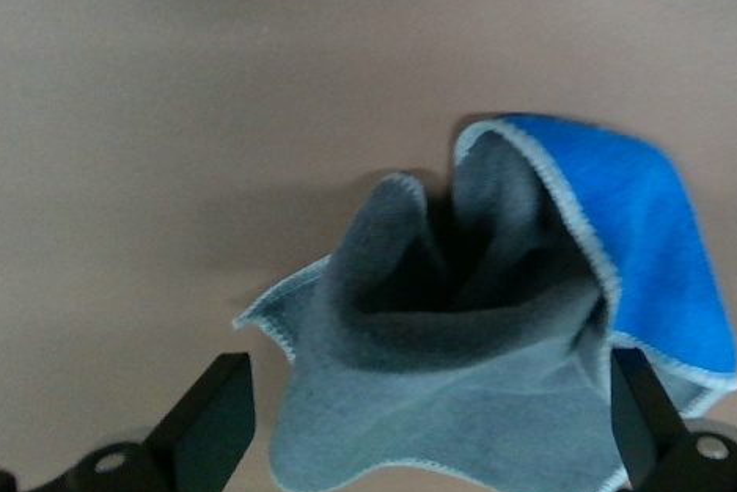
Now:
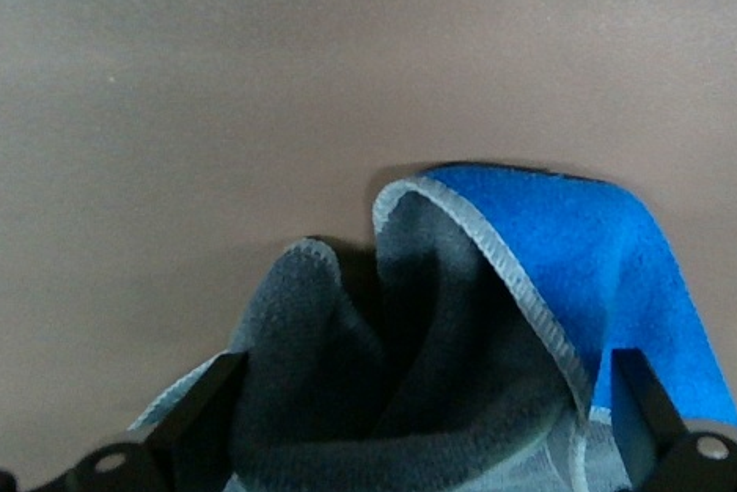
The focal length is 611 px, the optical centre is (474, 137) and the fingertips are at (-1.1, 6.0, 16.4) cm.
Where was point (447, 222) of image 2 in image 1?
[514, 156]
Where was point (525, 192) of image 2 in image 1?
[577, 137]
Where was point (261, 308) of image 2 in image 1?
[359, 219]
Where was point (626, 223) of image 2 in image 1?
[654, 171]
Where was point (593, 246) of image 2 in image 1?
[627, 182]
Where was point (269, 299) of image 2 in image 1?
[366, 213]
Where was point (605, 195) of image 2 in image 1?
[639, 147]
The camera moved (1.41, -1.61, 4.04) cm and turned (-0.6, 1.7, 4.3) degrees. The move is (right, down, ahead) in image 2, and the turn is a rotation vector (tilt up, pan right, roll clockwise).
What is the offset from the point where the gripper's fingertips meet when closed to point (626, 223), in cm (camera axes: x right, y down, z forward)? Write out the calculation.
In image 1: (654, 171)
Lens distortion: small
Corrected for the turn = (654, 171) rotated by (0.6, -1.7, -4.3) degrees = (636, 152)
Parallax in y = 152 - 223 = -71 px
Pixels from centre = 152 - 137 = 15 px
Depth = (focal length * move down - pixels from centre * move ahead) / parallax = (611 * (-1.61) - 15 * 4.04) / (-71) = (-983.71 - 60.6) / (-71) = -1044.31 / (-71) = 14.7 cm
Right of the camera = (x - centre x) * depth / focal length = (626 - 474) * 14.7 / 611 = 3.7 cm
Down from the camera = (y - centre y) * depth / focal length = (223 - 137) * 14.7 / 611 = 2.1 cm
Offset = (right, down, depth) - fingertips = (3.7, 2.1, 14.7) - (-1.1, 6.0, 16.4) = (4.8, -3.9, -1.7) cm
If I closed now, would that point be between the fingertips? no
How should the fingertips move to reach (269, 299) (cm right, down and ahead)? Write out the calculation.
In image 1: (366, 213)
Lens distortion: small
Corrected for the turn = (366, 213) rotated by (0.6, -1.7, -4.3) degrees = (353, 216)
Parallax in x = 353 - 269 = 84 px
Pixels from centre = 353 - 474 = -121 px
Depth = (focal length * move right - pixels from centre * move ahead) / parallax = (611 * 1.41 - (-121) * 4.04) / 84 = (861.51 - (-488.84)) / 84 = 1350.35 / 84 = 16.1 cm
Right of the camera = (x - centre x) * depth / focal length = (269 - 474) * 16.1 / 611 = -5.4 cm
Down from the camera = (y - centre y) * depth / focal length = (299 - 137) * 16.1 / 611 = 4.3 cm
Offset = (right, down, depth) - fingertips = (-5.4, 4.3, 16.1) - (-1.1, 6.0, 16.4) = (-4.3, -1.7, -0.3) cm
If I closed now, would that point be between the fingertips? maybe
